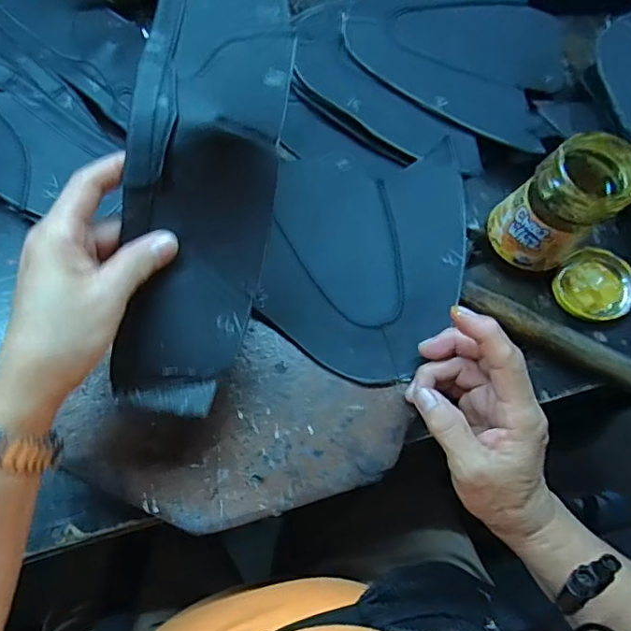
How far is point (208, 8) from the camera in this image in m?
0.324

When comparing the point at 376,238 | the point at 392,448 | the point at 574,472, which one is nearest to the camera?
the point at 392,448

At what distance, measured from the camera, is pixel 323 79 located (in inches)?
18.76

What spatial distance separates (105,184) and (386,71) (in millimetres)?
300

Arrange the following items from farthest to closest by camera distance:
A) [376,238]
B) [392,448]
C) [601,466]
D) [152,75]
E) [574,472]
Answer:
[601,466]
[574,472]
[376,238]
[392,448]
[152,75]

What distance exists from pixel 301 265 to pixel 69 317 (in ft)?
0.656

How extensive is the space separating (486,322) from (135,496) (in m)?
0.250

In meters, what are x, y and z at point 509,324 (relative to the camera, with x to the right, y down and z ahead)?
(0.139, 0.010, 0.420)

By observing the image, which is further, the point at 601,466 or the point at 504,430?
the point at 601,466

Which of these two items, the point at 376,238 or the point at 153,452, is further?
the point at 376,238

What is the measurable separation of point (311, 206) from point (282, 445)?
192mm

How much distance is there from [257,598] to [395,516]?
17.7 cm

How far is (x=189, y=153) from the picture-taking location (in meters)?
0.283

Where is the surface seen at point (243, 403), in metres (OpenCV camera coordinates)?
(-0.054, 0.064, 0.365)

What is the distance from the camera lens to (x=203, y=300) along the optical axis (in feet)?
1.029

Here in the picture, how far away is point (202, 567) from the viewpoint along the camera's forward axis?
1.640ft

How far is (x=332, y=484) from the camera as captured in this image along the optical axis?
0.356m

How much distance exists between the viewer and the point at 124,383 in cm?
31.0

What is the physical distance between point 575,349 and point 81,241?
35.2 centimetres

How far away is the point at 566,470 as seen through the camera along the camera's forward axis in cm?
91.7

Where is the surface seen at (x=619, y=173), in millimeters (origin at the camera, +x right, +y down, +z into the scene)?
(194, -91, 393)

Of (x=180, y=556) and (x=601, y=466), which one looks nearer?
(x=180, y=556)

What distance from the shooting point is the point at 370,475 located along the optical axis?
364mm
